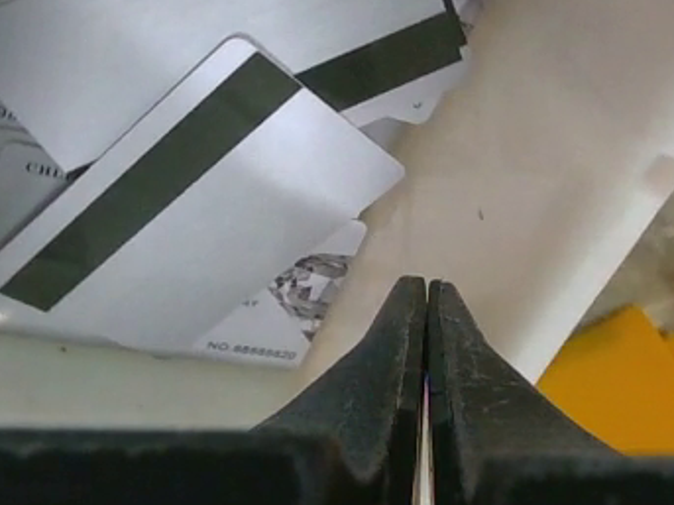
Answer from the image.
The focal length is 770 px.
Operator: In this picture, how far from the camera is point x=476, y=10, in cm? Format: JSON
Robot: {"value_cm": 16.0}
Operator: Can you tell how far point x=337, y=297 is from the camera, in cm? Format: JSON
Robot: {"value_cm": 21.2}
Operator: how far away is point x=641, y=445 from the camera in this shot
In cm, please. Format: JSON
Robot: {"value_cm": 22.4}
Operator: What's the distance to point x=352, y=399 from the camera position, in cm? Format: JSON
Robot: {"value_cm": 8.5}
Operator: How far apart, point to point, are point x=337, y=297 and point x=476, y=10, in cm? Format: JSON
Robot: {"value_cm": 8.8}
